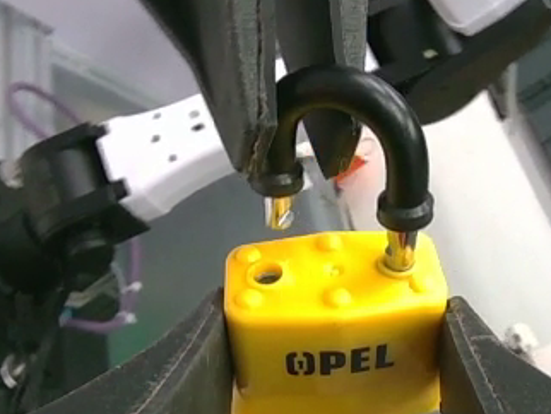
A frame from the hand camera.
Query: Looking at this photo, what's the depth of the surface at <236, 281>?
Result: 134 millimeters
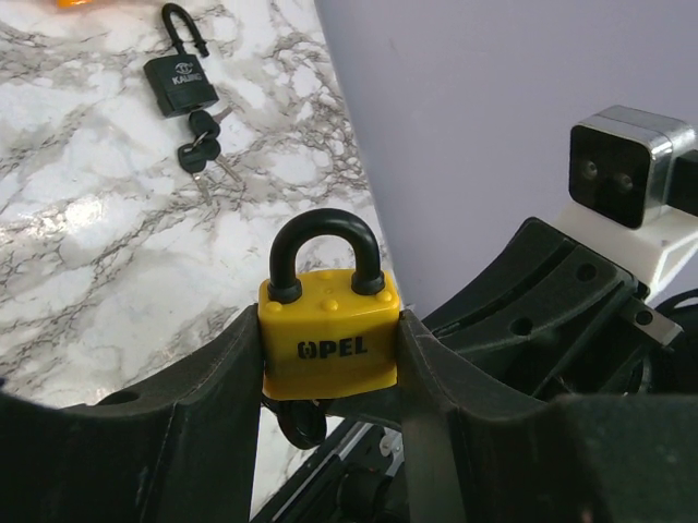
Query: Looking at this photo, what's the depth of the surface at <366, 100>?
Result: 650 millimeters
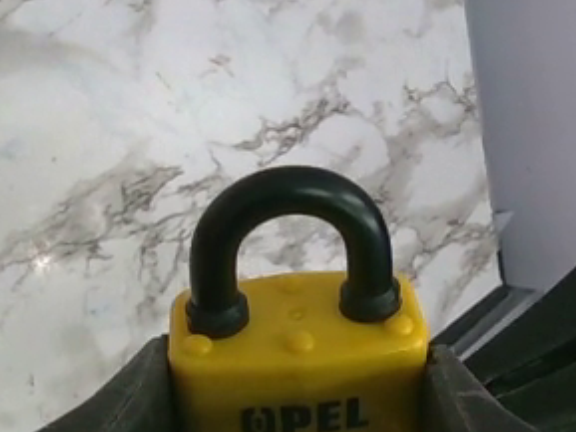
Query: Looking at this photo, what's the depth of the surface at <236, 172>?
Result: 465 millimeters
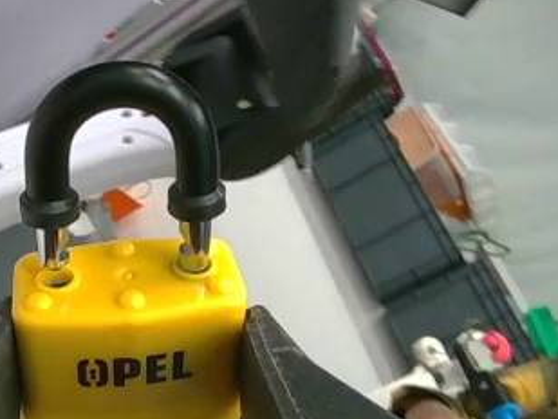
Query: Looking at this photo, what's the depth of the surface at <421, 309>?
Result: 2373 millimeters
